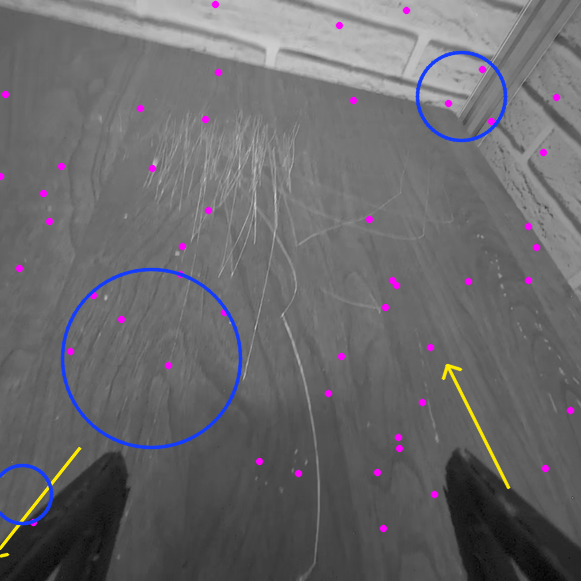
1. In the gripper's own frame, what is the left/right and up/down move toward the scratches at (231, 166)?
left by 4.6 centimetres; up by 5.1 centimetres
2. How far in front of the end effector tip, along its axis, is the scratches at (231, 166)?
20.4 centimetres
